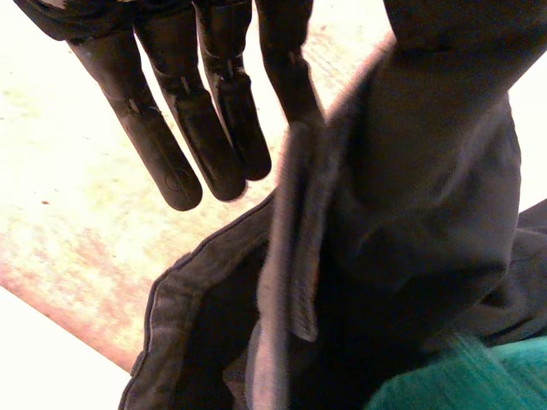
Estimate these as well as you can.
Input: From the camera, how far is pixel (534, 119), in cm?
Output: 45.8
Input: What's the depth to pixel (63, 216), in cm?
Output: 47.9
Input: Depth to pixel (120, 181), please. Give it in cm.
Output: 49.5
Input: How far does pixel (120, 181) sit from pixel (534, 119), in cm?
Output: 59.3
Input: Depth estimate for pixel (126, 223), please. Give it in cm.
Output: 49.4
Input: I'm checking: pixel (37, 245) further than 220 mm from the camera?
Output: yes
